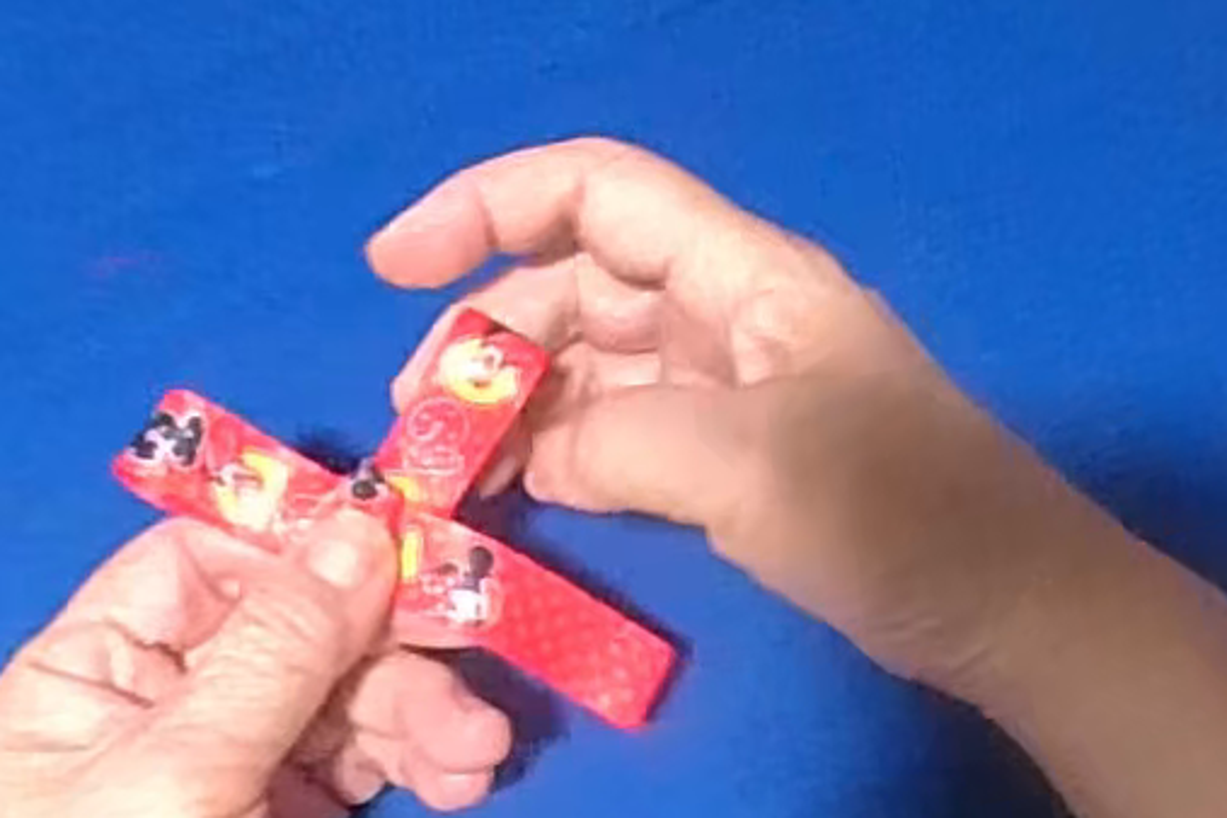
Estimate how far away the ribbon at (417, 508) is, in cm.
31.5
